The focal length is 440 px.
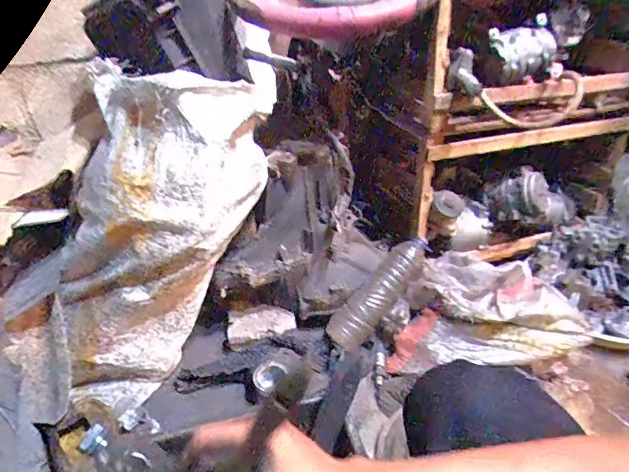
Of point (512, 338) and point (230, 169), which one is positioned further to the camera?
point (512, 338)

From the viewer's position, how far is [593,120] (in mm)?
1018

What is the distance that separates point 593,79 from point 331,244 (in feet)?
2.247

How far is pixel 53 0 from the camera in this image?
3.055 ft

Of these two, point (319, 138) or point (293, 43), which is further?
point (319, 138)

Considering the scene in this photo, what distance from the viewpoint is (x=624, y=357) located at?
93.7 cm

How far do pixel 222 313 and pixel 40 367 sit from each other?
366 millimetres

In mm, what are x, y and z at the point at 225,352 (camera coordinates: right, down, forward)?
(-207, 271, 1010)

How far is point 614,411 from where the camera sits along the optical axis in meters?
0.882

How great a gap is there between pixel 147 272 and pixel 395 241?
654mm

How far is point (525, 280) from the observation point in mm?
904

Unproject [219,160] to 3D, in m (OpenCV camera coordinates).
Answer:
(-0.155, -0.124, 0.708)

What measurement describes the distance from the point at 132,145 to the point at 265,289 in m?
0.459

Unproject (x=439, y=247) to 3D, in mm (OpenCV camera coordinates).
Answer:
(305, 28, 1063)

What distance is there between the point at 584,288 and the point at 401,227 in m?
0.440

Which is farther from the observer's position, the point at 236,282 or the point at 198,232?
the point at 236,282

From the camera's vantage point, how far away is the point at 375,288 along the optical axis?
3.245 ft

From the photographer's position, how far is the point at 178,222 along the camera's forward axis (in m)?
0.713

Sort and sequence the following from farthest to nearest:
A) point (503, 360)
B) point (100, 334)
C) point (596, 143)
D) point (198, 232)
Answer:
point (596, 143) → point (503, 360) → point (100, 334) → point (198, 232)

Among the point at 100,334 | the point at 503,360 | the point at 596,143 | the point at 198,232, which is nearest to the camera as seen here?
the point at 198,232

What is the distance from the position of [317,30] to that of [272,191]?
350 millimetres

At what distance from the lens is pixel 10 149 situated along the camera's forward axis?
3.262 ft

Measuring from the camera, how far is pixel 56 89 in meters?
0.975
